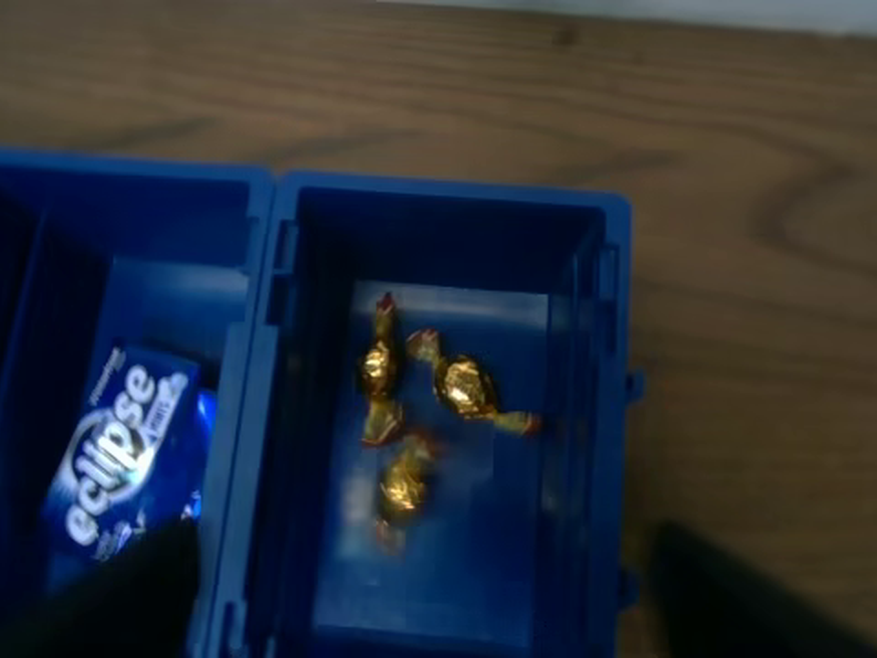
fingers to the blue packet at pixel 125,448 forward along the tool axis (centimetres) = 8.7
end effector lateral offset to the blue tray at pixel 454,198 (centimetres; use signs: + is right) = 0.4
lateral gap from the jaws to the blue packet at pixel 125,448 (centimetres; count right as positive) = -10.8
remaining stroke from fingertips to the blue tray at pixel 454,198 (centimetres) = 9.7
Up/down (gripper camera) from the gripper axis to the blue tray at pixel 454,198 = up
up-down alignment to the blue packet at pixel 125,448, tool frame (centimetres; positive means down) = 5.8
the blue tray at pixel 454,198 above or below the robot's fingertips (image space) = above
